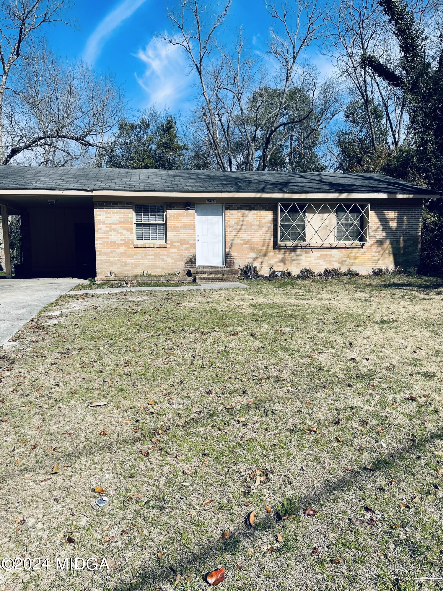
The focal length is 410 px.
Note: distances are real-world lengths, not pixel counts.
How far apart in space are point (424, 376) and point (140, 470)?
3.42m

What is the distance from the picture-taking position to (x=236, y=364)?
5121 mm

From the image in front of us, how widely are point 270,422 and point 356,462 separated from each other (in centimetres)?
84

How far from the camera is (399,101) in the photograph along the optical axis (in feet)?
93.5

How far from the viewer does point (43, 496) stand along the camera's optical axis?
2.69 m

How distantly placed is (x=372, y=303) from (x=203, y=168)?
25.9m

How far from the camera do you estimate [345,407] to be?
3969 millimetres

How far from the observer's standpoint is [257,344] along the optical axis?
5.91 meters

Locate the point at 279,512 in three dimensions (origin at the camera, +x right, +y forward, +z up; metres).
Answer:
(0.36, 2.56, -1.35)

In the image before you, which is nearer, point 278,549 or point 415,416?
point 278,549

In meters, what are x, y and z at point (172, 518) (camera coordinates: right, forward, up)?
(-0.30, 2.51, -1.36)

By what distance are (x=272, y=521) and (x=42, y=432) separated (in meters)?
2.10

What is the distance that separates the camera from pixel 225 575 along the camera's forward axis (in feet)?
6.88

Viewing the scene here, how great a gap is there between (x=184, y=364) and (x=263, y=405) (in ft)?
4.65

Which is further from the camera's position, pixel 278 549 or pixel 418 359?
pixel 418 359

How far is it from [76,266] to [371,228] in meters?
11.8

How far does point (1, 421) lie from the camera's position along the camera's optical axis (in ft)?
12.0

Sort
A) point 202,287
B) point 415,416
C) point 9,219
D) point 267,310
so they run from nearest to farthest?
point 415,416
point 267,310
point 202,287
point 9,219

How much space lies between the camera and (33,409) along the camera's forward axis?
3.91 m

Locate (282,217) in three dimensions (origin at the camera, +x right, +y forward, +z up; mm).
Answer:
(2104, 14148, 2682)

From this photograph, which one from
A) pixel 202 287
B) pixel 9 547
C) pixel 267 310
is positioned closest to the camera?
pixel 9 547

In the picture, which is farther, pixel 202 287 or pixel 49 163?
pixel 49 163

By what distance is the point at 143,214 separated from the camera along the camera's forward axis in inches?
520
